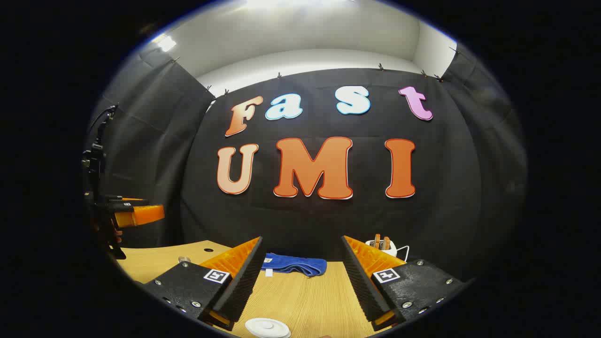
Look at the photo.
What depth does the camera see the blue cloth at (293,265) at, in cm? 49.4
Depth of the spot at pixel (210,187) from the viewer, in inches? 30.2
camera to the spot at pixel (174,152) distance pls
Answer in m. 0.761
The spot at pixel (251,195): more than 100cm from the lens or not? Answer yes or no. No
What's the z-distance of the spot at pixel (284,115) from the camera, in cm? 75.9
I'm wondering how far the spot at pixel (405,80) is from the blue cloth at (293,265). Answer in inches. 49.4
